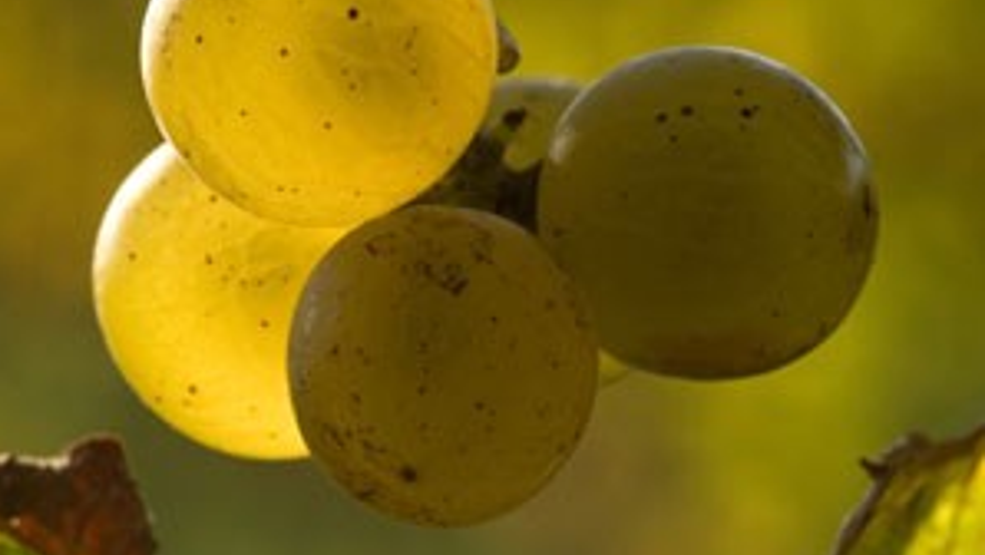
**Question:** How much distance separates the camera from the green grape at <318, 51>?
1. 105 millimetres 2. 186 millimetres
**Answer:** 2

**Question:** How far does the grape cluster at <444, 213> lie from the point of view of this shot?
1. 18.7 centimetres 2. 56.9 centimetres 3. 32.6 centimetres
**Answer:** 1

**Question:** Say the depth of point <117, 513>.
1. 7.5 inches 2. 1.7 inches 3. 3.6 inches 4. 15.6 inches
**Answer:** 1

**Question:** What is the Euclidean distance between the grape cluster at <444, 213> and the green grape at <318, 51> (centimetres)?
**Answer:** 0.9 centimetres

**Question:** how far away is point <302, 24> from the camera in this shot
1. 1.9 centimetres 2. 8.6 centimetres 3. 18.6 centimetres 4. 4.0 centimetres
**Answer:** 3

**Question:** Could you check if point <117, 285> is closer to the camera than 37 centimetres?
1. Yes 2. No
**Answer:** 1

